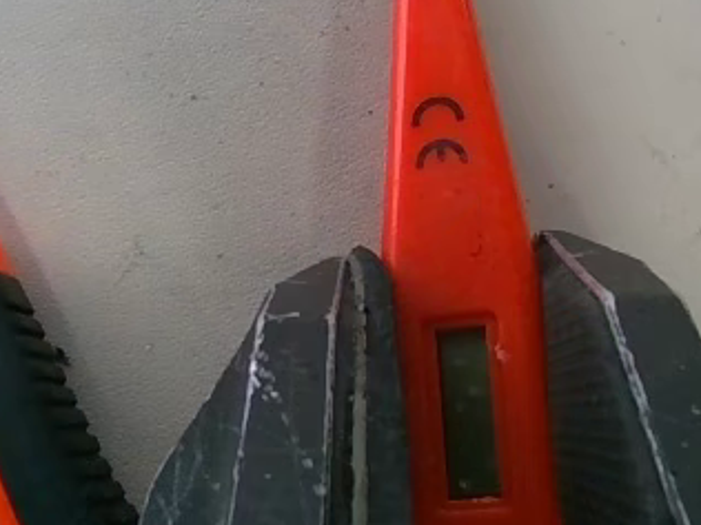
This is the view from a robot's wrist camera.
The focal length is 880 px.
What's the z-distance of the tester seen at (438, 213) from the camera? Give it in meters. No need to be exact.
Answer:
0.09
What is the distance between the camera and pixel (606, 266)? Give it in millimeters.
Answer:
84
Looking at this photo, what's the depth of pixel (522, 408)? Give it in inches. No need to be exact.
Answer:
3
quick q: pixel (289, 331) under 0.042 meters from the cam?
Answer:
No
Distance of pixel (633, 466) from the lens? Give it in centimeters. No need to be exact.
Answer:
6
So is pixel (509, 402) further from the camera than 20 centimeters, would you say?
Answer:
No
